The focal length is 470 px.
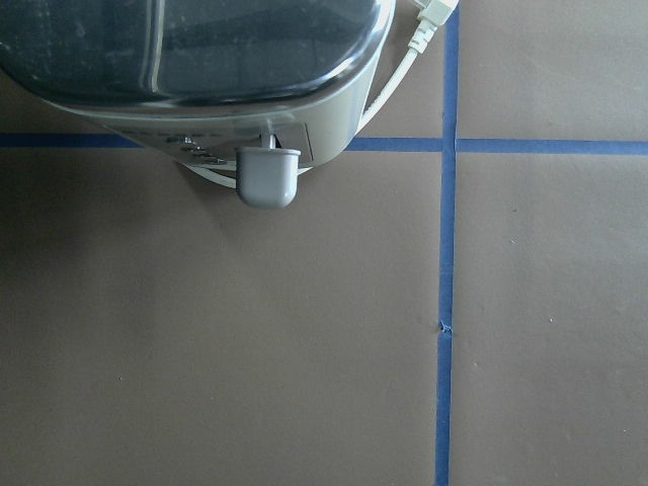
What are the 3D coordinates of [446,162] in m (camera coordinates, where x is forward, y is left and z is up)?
(0.344, -0.089, 0.061)

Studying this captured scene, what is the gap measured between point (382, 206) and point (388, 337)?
0.10 metres

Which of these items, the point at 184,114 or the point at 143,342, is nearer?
the point at 184,114

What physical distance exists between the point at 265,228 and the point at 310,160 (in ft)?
0.25

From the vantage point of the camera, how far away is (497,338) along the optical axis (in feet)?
1.14

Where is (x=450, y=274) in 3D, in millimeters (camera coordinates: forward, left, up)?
(346, -92, -21)

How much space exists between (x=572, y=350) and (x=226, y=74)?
1.035ft

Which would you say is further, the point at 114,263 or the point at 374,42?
the point at 114,263

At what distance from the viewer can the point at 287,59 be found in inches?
6.34

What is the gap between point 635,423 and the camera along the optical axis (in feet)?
1.14

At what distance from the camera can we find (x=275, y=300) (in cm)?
34.6

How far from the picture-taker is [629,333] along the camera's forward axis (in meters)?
0.35

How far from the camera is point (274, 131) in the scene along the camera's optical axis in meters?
0.20

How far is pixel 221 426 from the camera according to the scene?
348 mm

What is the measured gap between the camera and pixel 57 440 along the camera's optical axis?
0.35 metres

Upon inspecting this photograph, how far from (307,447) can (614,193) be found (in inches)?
11.51

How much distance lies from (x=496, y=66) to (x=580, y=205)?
0.389ft

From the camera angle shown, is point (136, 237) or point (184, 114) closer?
point (184, 114)

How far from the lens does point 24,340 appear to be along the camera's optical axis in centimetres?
34.7

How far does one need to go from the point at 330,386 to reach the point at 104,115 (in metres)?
0.25

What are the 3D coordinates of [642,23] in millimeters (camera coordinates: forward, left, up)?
(341, -232, 162)
